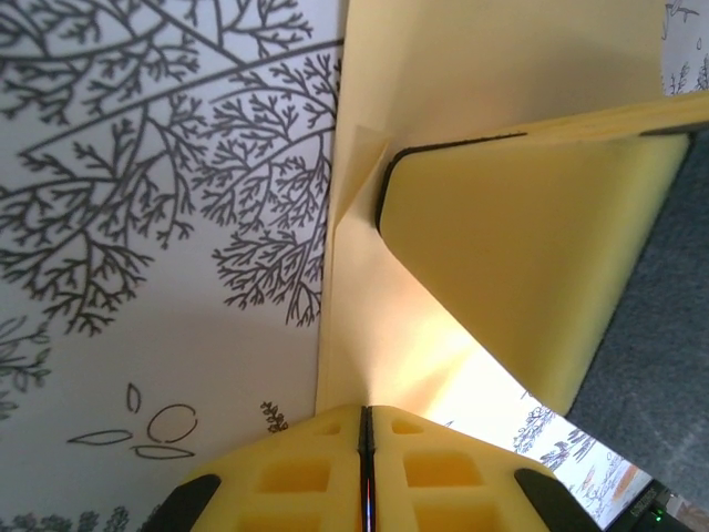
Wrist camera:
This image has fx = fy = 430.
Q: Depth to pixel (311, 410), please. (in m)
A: Estimated at 0.085m.
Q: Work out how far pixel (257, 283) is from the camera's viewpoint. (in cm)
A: That's 6.7cm.
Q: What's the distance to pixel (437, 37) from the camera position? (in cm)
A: Roughly 7.0cm.
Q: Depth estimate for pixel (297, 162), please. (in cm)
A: 6.4cm from the camera.
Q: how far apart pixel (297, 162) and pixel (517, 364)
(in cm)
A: Straight line: 4.1cm.
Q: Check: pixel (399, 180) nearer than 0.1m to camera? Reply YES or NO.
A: YES
